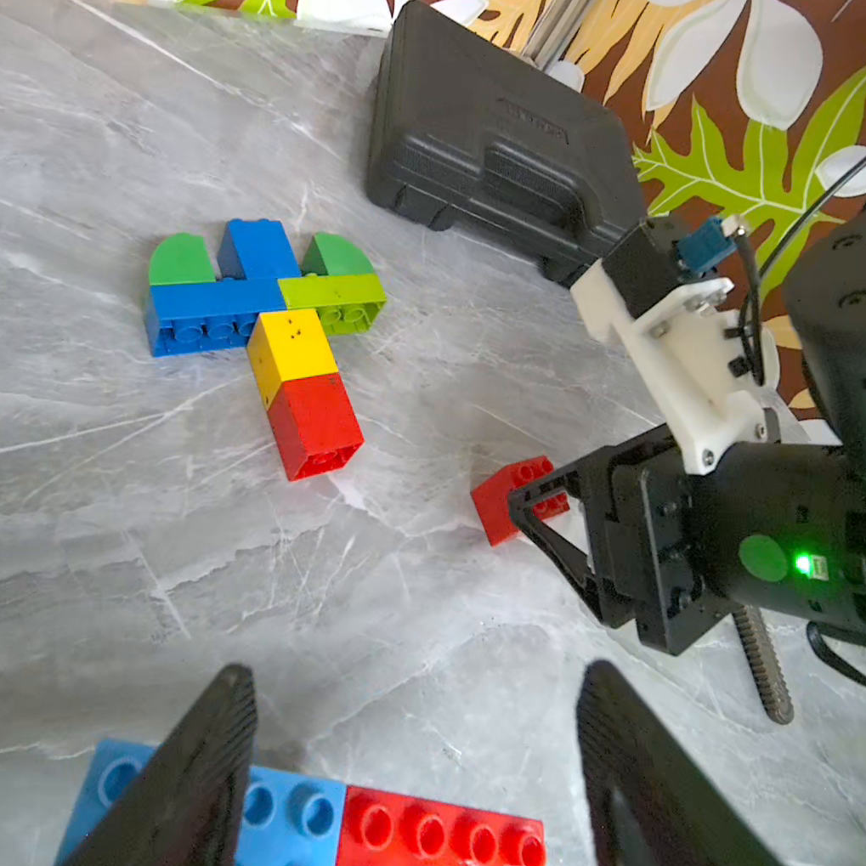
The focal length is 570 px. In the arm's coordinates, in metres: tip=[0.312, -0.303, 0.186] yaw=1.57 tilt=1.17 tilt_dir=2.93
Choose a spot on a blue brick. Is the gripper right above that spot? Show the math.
Blue brick: pixel (285, 814)
Going straight down, the gripper lands at: (217, 778)
Offset right in the picture ≈ 0.001 m
Offset up in the picture ≈ -0.013 m
Picture right, in the arm's axes = (cos(yaw), sin(yaw)) = (cos(1.57), sin(1.57)) = (0.001, 1.000)
Picture up, in the arm's axes = (-sin(yaw), cos(yaw)) = (-1.000, 0.001)
Move = offset right * picture right + offset up * picture up = 0.001 * (0.001, 1.000) + (-0.013) * (-1.000, 0.001) = (0.013, 0.001) m
Goal = tip + move = (0.312, -0.303) + (0.013, 0.001) = (0.325, -0.302) m
Length of the move = sqrt(0.013^2 + 0.001^2) = 0.013 m
Lined up (within 0.02 m)? 0.013 < 0.02, so yes
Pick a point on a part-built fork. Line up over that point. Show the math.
Part-built fork: pixel (262, 313)
Going straight down, the gripper lands at: (217, 778)
Offset right in the picture ≈ -0.023 m (as if seen from straight overhead; perspective puts the point's pixel right of the landing spot)
Offset up in the picture ≈ 0.184 m
Picture right, in the arm's axes = (cos(yaw), sin(yaw)) = (cos(1.57), sin(1.57)) = (0.001, 1.000)
Picture up, in the arm's axes = (-sin(yaw), cos(yaw)) = (-1.000, 0.001)
Move = offset right * picture right + offset up * picture up = -0.023 * (0.001, 1.000) + 0.184 * (-1.000, 0.001) = (-0.184, -0.023) m
Goal = tip + move = (0.312, -0.303) + (-0.184, -0.023) = (0.128, -0.326) m
Length of the move = sqrt((-0.184)^2 + (-0.023)^2) = 0.185 m
Lined up before moving (within 0.02 m)? 0.185 >= 0.02, so no
